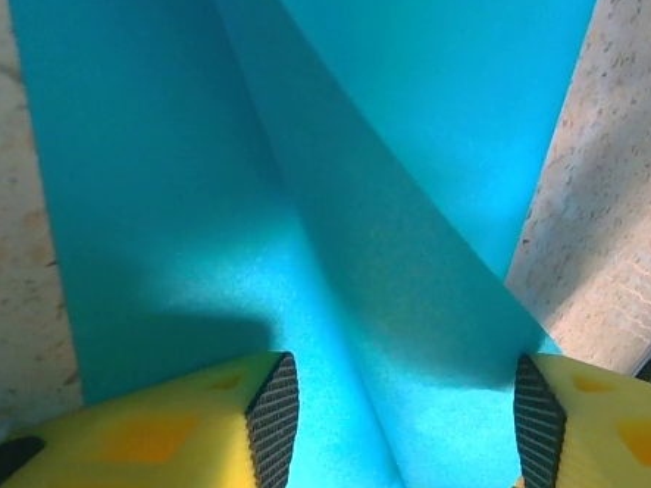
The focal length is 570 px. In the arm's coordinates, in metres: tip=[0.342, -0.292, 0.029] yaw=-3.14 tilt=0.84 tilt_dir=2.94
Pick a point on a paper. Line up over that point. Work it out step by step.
Paper: at (297, 83)
Spot straight below the gripper: (384, 363)
Gap right in the picture ≈ -0.006 m
Gap up in the picture ≈ 0.052 m
Picture right, in the arm's axes = (cos(yaw), sin(yaw)) = (cos(-3.14), sin(-3.14)) = (-1.000, -0.002)
Picture up, in the arm's axes = (-sin(yaw), cos(yaw)) = (0.002, -1.000)
Move = gap right × picture right + gap up × picture up = -0.006 × (-1.000, -0.002) + 0.052 × (0.002, -1.000) = (0.006, -0.052) m
Target = tip + move = (0.342, -0.292) + (0.006, -0.052) = (0.348, -0.344) m
Distance to move = √(0.006² + (-0.052)²) = 0.052 m
Lined up already (within 0.02 m)? 0.052 ≥ 0.02, so no
